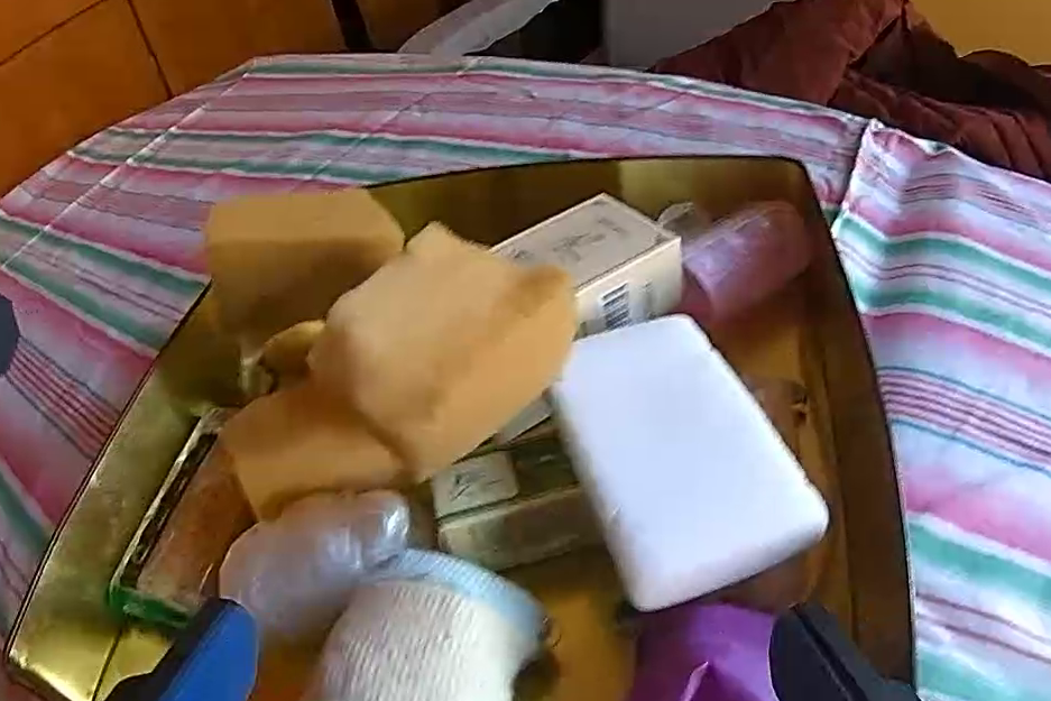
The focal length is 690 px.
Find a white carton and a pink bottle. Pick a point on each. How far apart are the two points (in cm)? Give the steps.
White carton: pixel (605, 259), depth ~ 24.9 cm
Pink bottle: pixel (745, 254), depth ~ 26.3 cm
Difference in the image plane ~ 6.0 cm
Depth difference = 26.3 - 24.9 = 1.4 cm
Distance = sqrt(difference in the image plane**2 + depth difference**2) = sqrt(6.0**2 + 1.4**2) = 6.2 cm
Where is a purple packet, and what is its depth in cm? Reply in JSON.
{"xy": [700, 685], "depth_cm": 14.8}
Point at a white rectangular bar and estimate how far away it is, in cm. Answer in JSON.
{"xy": [683, 461], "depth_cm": 18.2}
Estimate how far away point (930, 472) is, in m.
0.22
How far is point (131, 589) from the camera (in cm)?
22.7
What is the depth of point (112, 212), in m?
0.54
